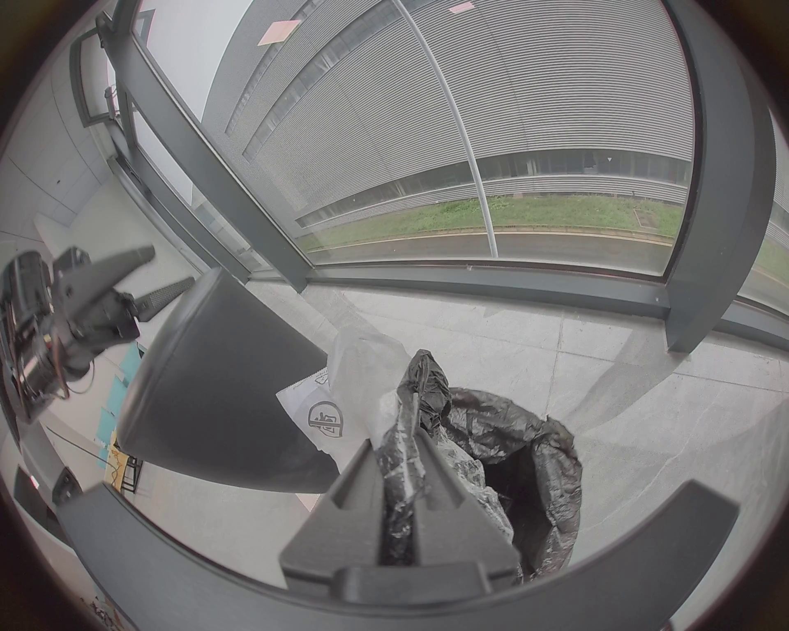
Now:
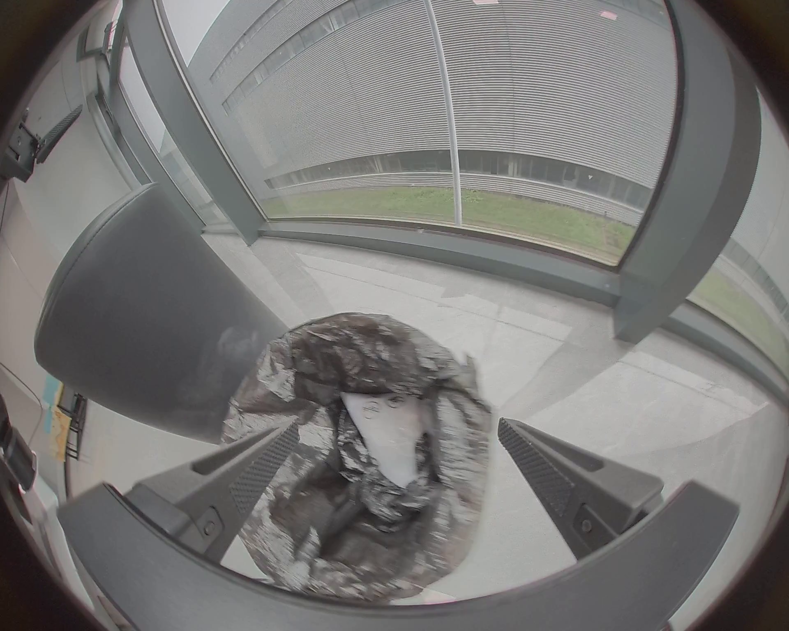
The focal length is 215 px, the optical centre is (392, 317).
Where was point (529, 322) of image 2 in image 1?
[587, 348]
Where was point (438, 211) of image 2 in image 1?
[484, 246]
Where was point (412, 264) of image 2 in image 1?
[467, 302]
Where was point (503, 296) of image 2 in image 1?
[560, 325]
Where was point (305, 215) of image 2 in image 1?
[351, 260]
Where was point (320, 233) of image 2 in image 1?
[370, 278]
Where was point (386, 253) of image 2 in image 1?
[439, 292]
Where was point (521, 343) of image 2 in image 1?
[582, 370]
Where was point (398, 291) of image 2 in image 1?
[459, 332]
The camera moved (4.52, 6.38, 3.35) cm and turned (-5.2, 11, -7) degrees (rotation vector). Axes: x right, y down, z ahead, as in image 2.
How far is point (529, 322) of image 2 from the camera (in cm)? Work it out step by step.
In image 1: (587, 348)
Lens distortion: too large to triangulate
Depth ≈ 39.0 cm
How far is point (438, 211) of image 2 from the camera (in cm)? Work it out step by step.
In image 1: (484, 246)
Lens distortion: too large to triangulate
Depth ≈ 51.9 cm
